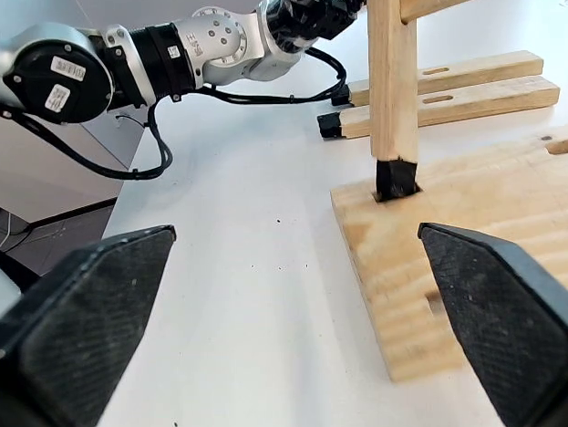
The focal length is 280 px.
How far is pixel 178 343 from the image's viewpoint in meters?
0.205

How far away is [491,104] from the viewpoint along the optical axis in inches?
11.12

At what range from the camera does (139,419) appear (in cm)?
17.7

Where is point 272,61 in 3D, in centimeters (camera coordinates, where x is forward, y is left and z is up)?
(30.6, 1.3, 16.4)

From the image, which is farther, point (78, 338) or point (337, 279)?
point (337, 279)

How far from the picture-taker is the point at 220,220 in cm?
28.5

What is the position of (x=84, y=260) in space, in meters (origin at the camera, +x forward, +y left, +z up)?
(0.063, 0.045, -0.011)

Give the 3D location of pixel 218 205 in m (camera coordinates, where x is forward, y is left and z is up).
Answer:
(0.300, 0.070, 0.008)

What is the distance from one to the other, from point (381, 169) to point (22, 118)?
30.0 centimetres

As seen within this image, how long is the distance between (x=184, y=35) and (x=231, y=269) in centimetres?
22.8

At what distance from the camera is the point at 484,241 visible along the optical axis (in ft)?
0.221

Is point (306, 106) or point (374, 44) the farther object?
point (306, 106)

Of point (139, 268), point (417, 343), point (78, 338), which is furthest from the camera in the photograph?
point (417, 343)

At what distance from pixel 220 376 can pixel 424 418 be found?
0.123 metres

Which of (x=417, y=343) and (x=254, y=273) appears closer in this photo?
(x=417, y=343)

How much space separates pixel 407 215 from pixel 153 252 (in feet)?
0.582

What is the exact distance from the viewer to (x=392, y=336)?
15.6cm

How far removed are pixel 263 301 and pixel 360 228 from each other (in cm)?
9.2

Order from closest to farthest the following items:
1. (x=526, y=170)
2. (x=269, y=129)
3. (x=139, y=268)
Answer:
(x=139, y=268) < (x=526, y=170) < (x=269, y=129)

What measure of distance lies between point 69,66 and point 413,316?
1.018 feet

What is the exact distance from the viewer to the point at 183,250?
0.883 ft

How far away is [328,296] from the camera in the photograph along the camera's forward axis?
0.646 feet

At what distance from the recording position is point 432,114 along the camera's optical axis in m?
0.294
